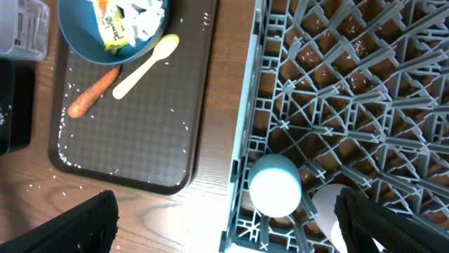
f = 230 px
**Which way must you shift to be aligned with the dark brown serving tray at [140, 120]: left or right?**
Left

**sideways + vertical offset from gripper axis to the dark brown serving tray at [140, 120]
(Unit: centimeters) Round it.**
15 centimetres left, 9 centimetres down

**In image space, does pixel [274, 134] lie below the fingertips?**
No

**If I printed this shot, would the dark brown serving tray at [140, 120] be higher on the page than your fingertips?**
Yes

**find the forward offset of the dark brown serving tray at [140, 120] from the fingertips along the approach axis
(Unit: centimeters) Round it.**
About 31 centimetres

